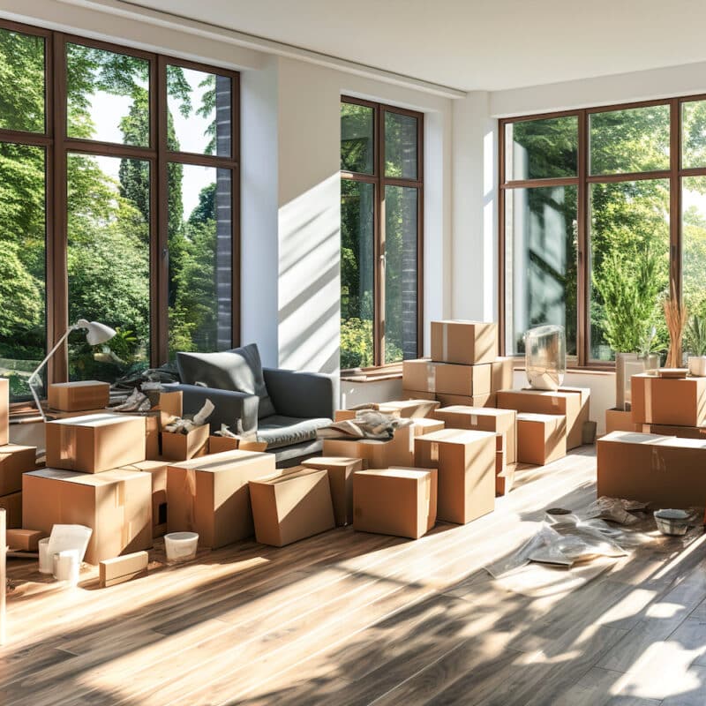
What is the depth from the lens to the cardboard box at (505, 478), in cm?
570.3
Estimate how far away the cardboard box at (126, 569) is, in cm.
399.0
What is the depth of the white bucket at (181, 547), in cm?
429.3
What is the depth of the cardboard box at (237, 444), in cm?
508.2
